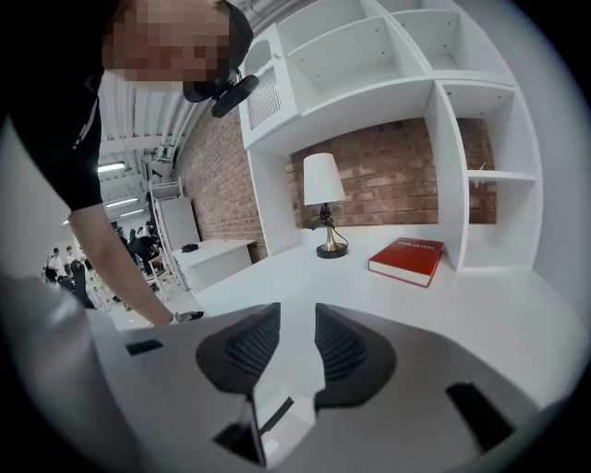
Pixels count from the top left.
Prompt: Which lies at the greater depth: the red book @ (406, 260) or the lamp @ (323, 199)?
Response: the lamp

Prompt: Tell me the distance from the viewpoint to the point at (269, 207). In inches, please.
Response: 26.0 inches

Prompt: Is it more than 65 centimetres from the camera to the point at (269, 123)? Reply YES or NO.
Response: NO

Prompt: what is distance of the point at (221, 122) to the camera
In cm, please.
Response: 114.1 centimetres

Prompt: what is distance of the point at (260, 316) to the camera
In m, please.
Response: 0.085 metres

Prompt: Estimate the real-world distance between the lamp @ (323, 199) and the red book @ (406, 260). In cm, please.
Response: 31.3 centimetres

